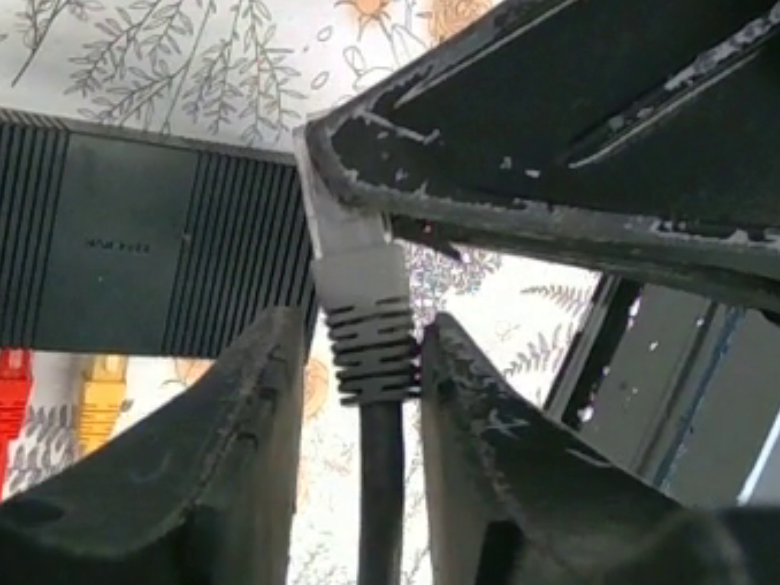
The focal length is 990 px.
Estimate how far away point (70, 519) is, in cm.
7.0
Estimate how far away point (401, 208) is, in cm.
14.2
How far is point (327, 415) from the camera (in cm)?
36.9
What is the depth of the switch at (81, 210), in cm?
29.3
